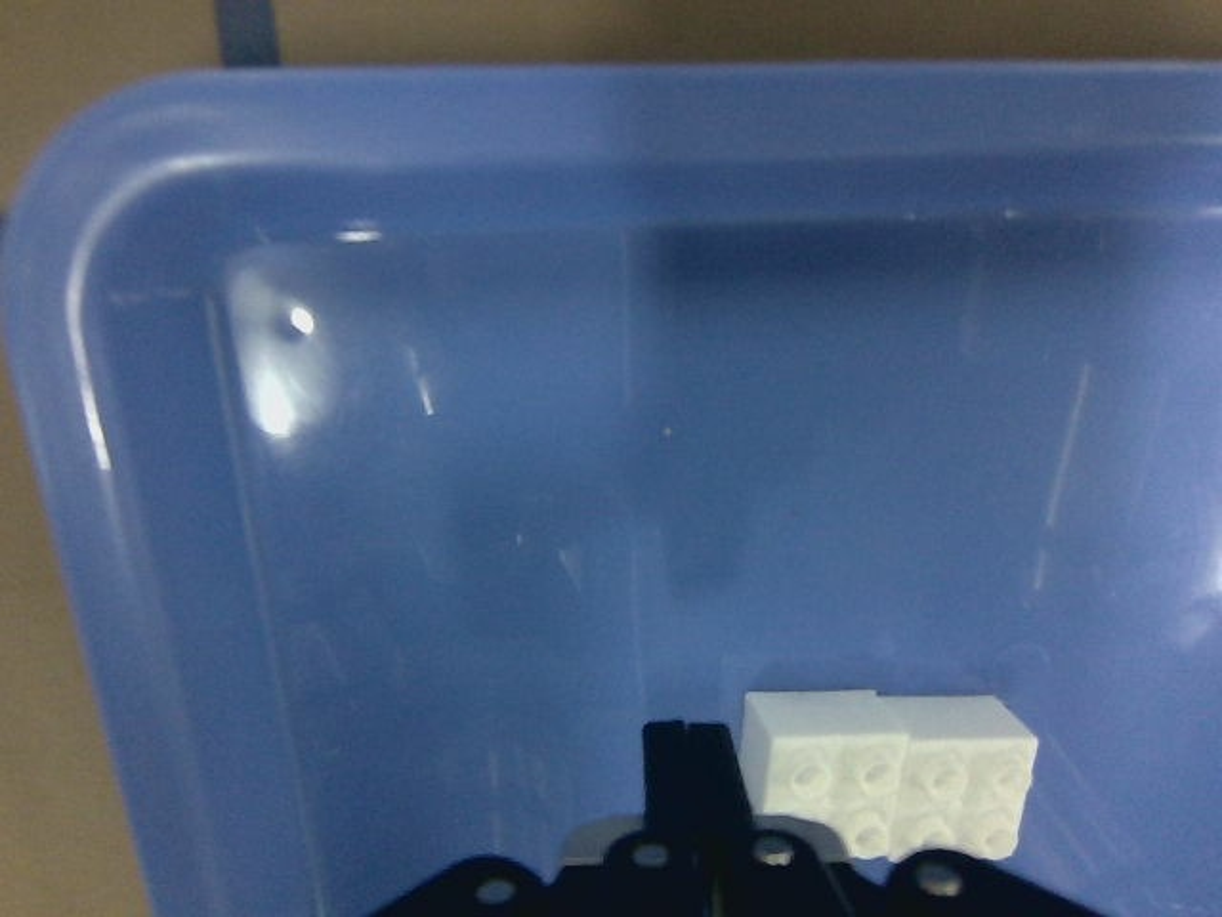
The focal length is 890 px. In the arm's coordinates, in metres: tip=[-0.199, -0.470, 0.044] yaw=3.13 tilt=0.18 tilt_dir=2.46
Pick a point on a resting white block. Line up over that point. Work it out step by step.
Resting white block: pixel (909, 774)
Where the gripper would land: (643, 667)
Gap right in the picture: about 0.056 m
Gap up in the picture: about -0.021 m
Picture right, in the arm's axes = (cos(yaw), sin(yaw)) = (cos(3.13), sin(3.13)) = (-1.000, 0.012)
Picture up, in the arm's axes = (-sin(yaw), cos(yaw)) = (-0.012, -1.000)
Move = gap right * picture right + gap up * picture up = 0.056 * (-1.000, 0.012) + (-0.021) * (-0.012, -1.000) = (-0.056, 0.022) m
New position = tip + move = (-0.199, -0.470) + (-0.056, 0.022) = (-0.255, -0.448) m
Length of the move = sqrt((-0.056)^2 + 0.022^2) = 0.060 m
Already lined up (within 0.02 m)? 0.060 >= 0.02, so no
